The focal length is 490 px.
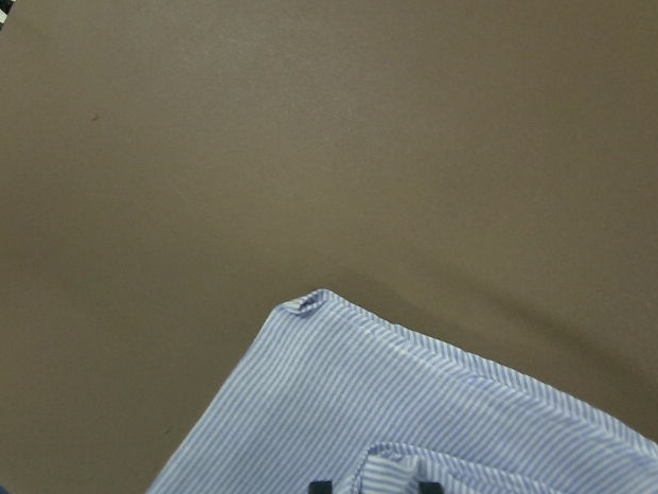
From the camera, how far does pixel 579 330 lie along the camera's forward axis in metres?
0.192

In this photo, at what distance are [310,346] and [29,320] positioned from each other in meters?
0.149

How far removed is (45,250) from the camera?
250 millimetres

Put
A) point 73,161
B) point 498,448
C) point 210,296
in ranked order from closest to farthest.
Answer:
point 498,448 < point 210,296 < point 73,161

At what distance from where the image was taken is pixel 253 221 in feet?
0.744

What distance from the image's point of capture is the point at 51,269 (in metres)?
0.249

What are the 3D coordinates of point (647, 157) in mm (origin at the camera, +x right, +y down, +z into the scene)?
(125, -35, 190)

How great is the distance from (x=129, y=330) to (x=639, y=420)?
0.221 metres

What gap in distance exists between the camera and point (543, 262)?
7.73 inches

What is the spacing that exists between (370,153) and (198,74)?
95mm

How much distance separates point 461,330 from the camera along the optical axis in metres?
0.201

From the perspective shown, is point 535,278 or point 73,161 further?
point 73,161

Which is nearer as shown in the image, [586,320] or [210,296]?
[586,320]

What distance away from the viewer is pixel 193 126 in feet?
0.778

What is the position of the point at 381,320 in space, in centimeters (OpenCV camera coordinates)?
(2.2, 3.1, 20.8)

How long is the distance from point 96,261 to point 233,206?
0.076 meters

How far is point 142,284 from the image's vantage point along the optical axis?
0.237m

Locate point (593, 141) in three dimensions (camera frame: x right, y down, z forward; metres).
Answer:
(0.106, -0.042, 0.195)

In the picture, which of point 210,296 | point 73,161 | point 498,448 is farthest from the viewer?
point 73,161

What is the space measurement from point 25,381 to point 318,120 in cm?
19.5

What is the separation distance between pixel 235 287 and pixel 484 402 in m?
0.117

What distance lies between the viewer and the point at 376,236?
0.213 m

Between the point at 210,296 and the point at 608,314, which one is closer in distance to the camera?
the point at 608,314
